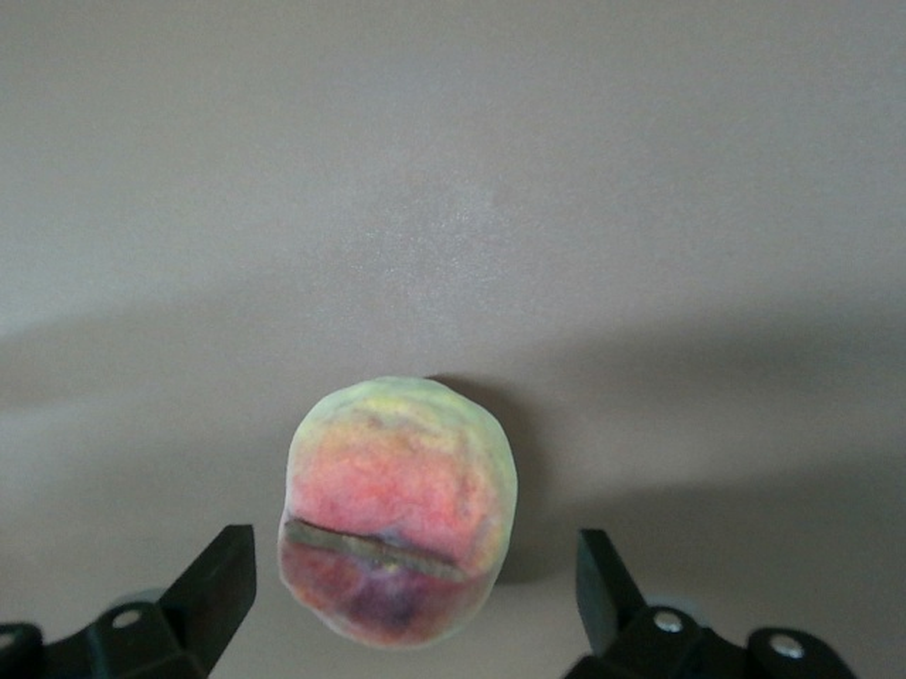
Is the separation between the peach and the tool tip below 4 centimetres? Yes or no?
=> Yes.
